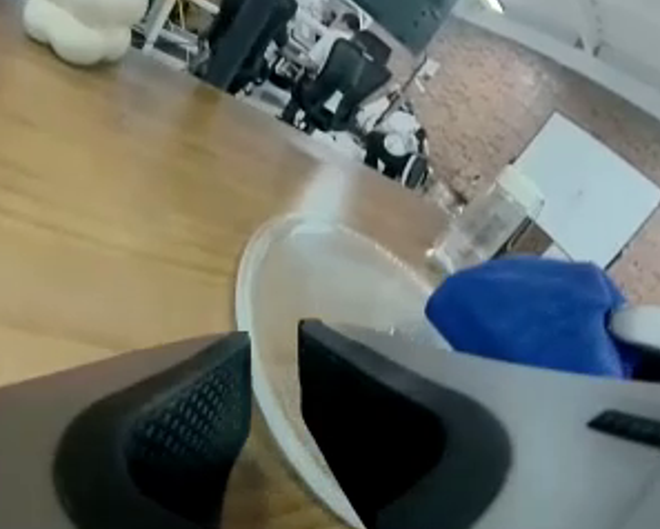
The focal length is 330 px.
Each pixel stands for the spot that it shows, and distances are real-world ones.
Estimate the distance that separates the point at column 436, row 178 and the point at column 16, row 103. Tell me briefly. Estimated: 4.56 meters.
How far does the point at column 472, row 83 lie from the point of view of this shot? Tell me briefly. About 4.01 meters from the camera.
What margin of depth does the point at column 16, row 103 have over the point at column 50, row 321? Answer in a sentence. The point at column 16, row 103 is farther by 0.03 meters.
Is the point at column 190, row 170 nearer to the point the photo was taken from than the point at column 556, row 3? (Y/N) Y
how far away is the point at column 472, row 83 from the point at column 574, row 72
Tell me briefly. roughly 1.32 meters
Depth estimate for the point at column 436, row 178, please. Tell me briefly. Approximately 4.29 meters.
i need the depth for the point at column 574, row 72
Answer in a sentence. It's about 3.23 meters away.
